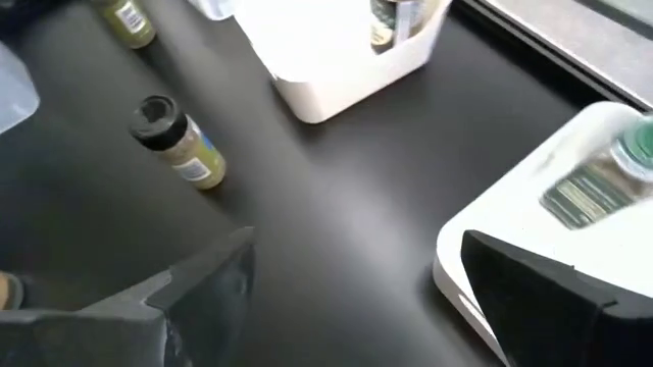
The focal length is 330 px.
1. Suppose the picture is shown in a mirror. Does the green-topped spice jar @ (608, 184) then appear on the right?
no
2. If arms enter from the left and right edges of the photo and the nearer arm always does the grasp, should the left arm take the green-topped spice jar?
no
